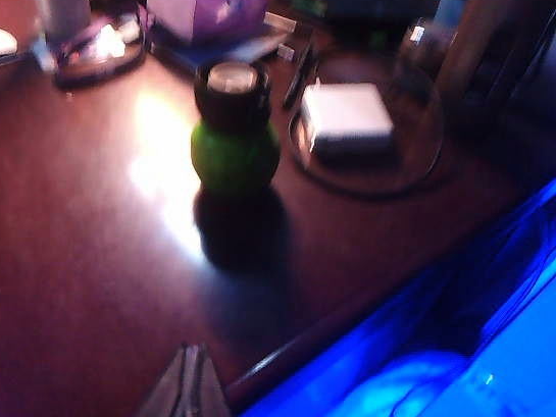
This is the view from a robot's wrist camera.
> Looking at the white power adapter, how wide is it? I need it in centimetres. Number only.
8.9
